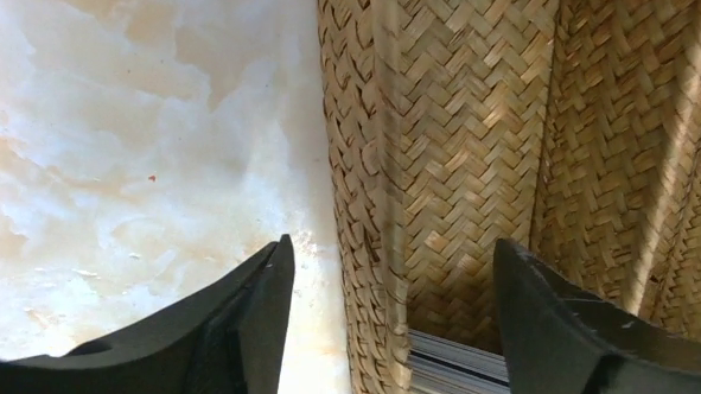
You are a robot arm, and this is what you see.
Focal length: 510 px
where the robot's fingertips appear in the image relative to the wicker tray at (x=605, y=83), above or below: Below.
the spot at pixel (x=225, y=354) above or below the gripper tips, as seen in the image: Below.
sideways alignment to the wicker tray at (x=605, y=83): 2.6 inches to the right.
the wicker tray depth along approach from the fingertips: 1.8 inches.
